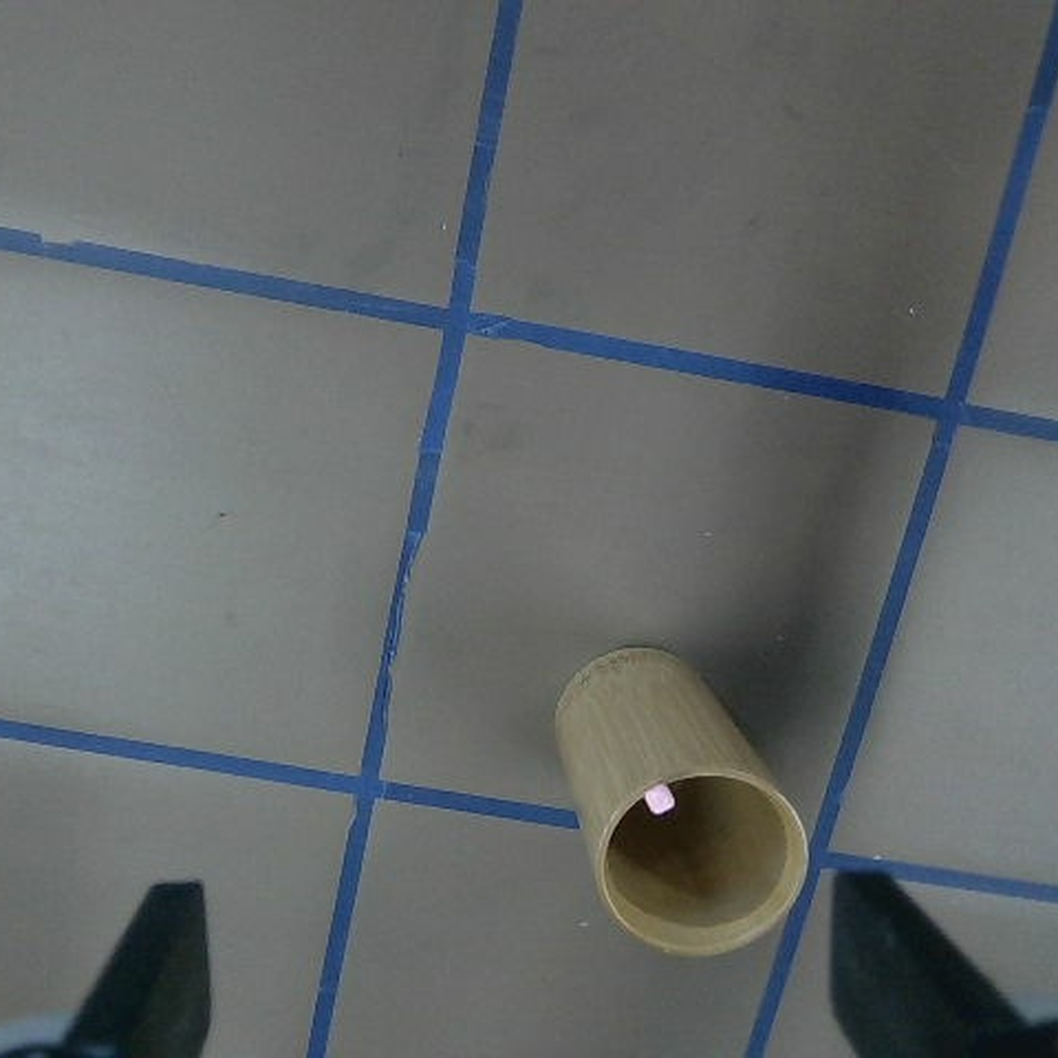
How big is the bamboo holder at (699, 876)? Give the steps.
True span ≈ 14.2 cm
Edge pixels: (576, 676), (755, 938)
Span in the image = √((755 - 576)² + (938 - 676)²) = 317 px
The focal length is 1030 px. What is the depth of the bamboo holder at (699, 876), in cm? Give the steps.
Distance = focal length × true span / span in the image = 1030 × 14.2 / 317 = 46.1 cm
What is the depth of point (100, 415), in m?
0.478
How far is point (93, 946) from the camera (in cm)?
54.6
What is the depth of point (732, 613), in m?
0.503
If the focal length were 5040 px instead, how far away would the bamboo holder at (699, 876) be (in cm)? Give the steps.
Distance = focal length × true span / span in the image = 5040 × 14.2 / 317 = 225.8 cm
